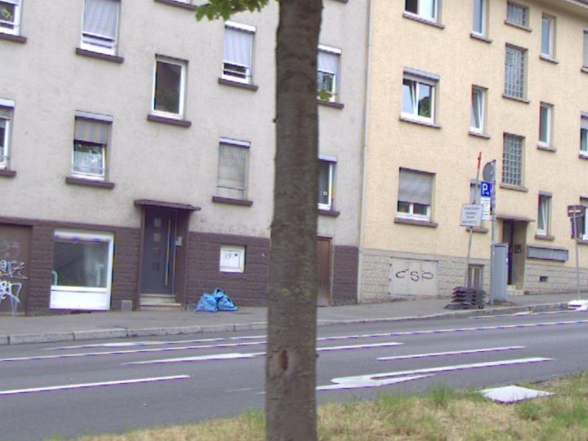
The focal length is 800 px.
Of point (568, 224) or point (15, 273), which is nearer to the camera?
point (15, 273)

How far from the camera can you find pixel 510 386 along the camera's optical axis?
7454 mm

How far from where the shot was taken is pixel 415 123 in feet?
82.7

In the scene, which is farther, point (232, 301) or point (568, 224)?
point (568, 224)

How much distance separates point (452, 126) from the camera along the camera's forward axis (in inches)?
1033

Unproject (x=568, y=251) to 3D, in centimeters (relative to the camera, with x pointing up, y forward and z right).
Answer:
(-105, 2972, 972)

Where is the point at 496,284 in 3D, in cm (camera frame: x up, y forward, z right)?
(-178, 2381, 578)

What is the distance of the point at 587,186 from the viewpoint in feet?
100

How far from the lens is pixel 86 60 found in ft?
61.3

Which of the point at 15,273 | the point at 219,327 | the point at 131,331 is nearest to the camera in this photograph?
the point at 131,331

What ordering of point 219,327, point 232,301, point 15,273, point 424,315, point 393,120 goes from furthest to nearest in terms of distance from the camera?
point 393,120, point 232,301, point 424,315, point 15,273, point 219,327

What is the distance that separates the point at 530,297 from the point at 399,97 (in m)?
8.21

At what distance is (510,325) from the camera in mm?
15488

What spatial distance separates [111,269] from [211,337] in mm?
6647

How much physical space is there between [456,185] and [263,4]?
2310 cm

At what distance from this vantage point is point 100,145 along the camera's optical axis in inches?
753

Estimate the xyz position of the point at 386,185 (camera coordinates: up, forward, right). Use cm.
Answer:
(98, 2443, 272)

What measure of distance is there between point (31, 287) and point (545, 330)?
10808 millimetres

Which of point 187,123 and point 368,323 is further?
point 187,123

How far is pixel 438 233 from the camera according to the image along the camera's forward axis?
84.4 ft

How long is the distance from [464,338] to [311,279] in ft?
30.9

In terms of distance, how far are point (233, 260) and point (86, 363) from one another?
11388 millimetres

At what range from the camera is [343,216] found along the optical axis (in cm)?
2340
